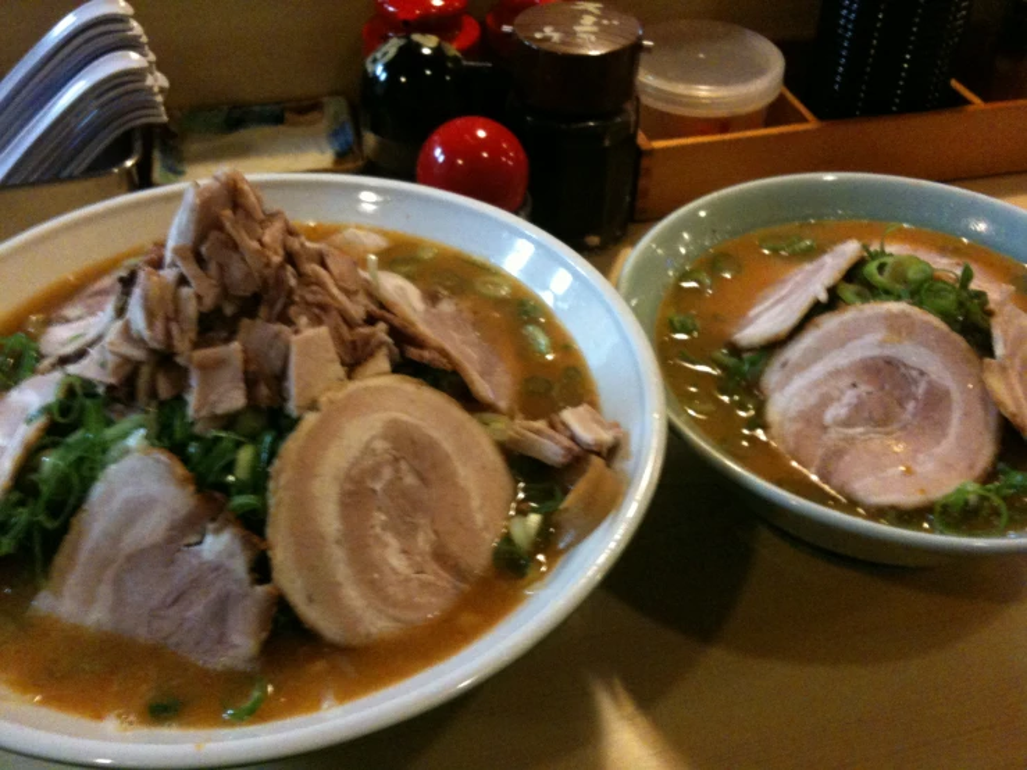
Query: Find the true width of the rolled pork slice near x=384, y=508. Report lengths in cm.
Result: approx. 8.2 centimeters
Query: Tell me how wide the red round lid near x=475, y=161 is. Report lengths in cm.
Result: approx. 5.1 centimeters
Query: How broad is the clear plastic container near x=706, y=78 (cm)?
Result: approx. 7.8 centimeters
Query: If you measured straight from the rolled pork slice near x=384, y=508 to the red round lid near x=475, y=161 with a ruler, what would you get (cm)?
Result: approx. 20.4 centimeters
